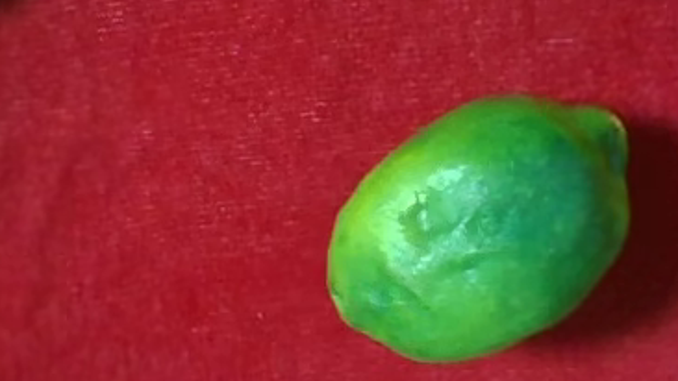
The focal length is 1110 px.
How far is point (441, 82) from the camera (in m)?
0.32
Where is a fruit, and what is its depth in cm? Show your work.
Pixel: (480, 233)
Opposite edges: (334, 302), (627, 155)
Size in the image = √((627 − 334)² + (302 − 155)²) = 328 px
True size ≈ 8.5 cm
Depth = focal length × true size / size in the image = 1110 × 8.5 / 328 = 28.8 cm
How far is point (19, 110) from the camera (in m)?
0.36
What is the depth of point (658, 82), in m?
0.31
